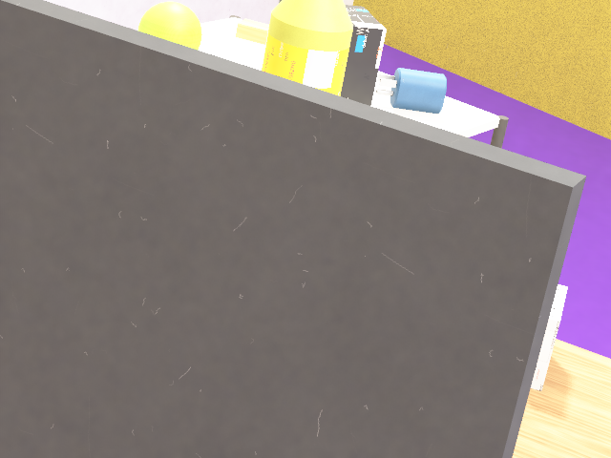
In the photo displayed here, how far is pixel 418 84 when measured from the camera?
137.6 cm

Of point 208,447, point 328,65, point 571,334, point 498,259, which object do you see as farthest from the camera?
point 571,334

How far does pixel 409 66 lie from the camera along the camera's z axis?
212.23 inches

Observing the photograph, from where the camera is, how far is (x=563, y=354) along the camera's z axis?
4.925ft

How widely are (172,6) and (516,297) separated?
0.742m

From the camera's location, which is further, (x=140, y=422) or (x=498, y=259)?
(x=140, y=422)

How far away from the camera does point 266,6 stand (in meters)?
5.338

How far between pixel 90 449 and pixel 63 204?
13.3cm

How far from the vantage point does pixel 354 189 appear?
707 mm

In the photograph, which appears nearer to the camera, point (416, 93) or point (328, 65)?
point (328, 65)

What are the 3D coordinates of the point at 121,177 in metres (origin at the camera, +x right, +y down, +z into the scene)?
(-0.090, -0.025, 0.763)

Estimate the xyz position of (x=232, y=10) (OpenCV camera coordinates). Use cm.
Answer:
(-24.4, -72.9, 522.4)

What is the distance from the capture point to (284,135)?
2.350 feet

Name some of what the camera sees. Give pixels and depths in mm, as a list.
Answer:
- plug (414,90): 1377 mm

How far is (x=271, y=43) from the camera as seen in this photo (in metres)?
1.202

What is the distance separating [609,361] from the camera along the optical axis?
4.939 feet

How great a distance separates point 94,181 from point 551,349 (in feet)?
2.372

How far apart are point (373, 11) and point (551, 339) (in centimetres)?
430.0
